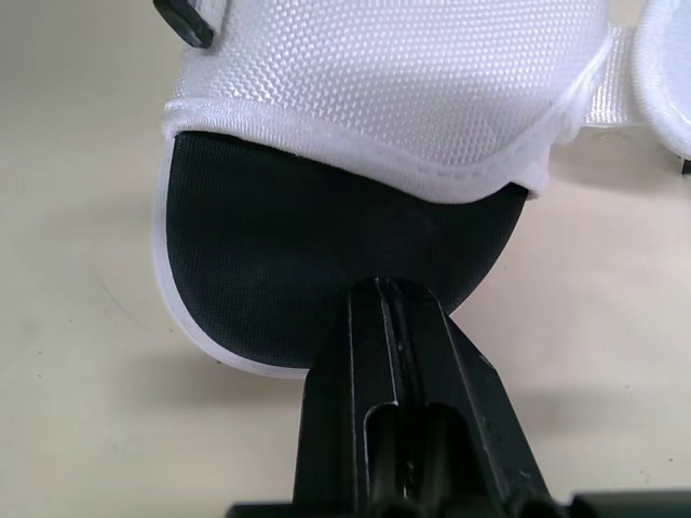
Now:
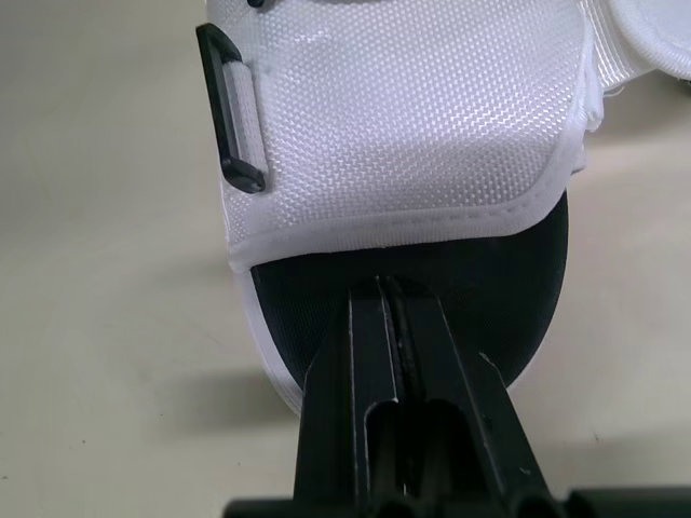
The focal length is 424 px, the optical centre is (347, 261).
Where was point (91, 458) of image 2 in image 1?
out of view
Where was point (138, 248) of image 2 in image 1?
[58, 172]
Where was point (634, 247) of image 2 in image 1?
[583, 294]
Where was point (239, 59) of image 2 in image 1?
out of view
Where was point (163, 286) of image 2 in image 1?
[79, 223]
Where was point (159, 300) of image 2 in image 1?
[71, 238]
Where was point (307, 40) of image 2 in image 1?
out of view
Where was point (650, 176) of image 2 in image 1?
[620, 225]
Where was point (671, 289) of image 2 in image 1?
[602, 343]
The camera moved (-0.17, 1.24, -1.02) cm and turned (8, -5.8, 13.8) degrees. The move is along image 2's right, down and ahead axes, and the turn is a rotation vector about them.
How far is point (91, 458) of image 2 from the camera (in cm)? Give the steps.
In image 1: out of view, so can't triangulate
Estimated depth ≈ 9.9 cm
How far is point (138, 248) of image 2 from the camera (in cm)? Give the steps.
In image 1: (58, 172)
Lens distortion: small
Corrected for the turn = (58, 172) rotated by (-8, 5.8, -13.8) degrees = (114, 297)
Shift in y = 297 − 248 = 49 px
Pixels from centre = 297 − 261 = 36 px
Depth = (focal length × move down − pixels from centre × move ahead) / shift = (424 × 1.24 − 36 × (-1.02)) / 49 = (525.76 − (-36.72)) / 49 = 562.48 / 49 = 11.5 cm
